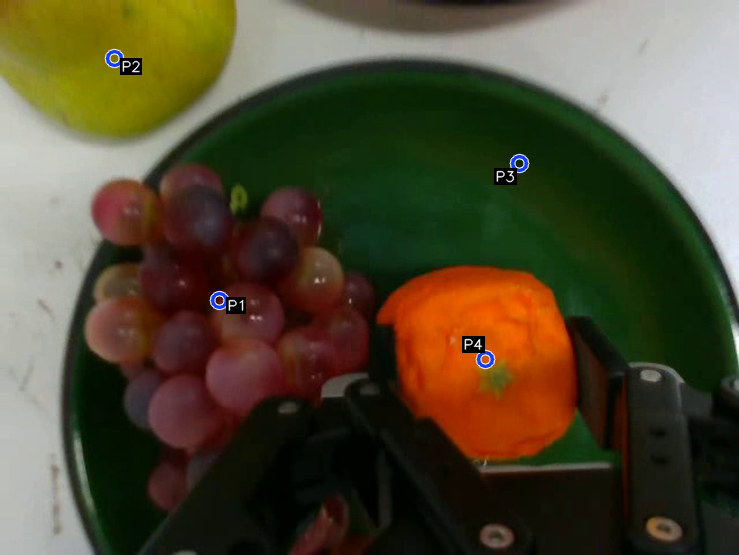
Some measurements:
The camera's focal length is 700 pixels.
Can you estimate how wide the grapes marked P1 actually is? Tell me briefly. The grapes marked P1 is roughly 2 centimeters across.
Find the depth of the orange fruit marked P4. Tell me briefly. From the viewpoint of this photo, the orange fruit marked P4 is 18 centimeters away.
